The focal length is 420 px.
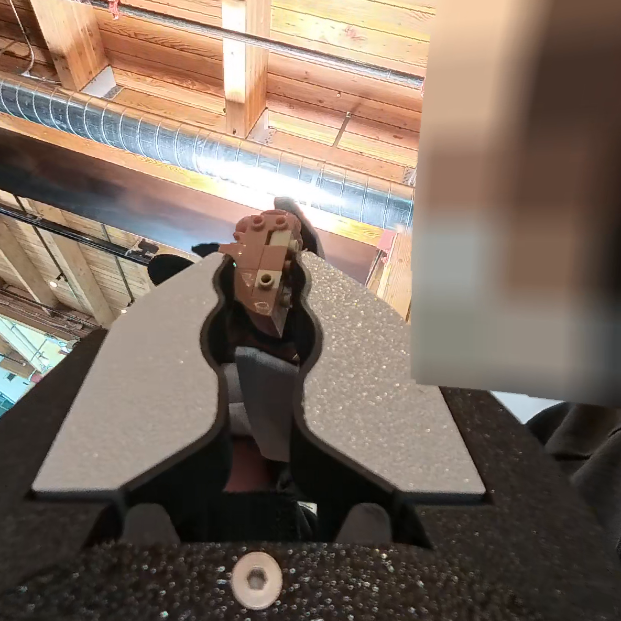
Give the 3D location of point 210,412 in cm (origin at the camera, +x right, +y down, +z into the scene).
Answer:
(-1.8, 1.8, 7.3)

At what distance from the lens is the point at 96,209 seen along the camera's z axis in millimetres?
2678

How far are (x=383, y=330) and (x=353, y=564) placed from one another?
0.052 meters

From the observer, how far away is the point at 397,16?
2.198 metres

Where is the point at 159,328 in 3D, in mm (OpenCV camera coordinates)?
(-34, 4, 91)

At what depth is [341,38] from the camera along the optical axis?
235.1cm

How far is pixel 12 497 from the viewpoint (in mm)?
57

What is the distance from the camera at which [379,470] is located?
68 mm

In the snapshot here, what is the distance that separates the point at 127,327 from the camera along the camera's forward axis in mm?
90

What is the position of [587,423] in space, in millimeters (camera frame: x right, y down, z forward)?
(196, 80, 335)

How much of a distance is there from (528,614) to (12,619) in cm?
5.6

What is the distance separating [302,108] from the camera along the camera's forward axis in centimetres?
276.3

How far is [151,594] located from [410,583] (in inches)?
1.17

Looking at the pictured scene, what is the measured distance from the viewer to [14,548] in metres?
0.052

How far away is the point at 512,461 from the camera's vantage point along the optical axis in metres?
0.072
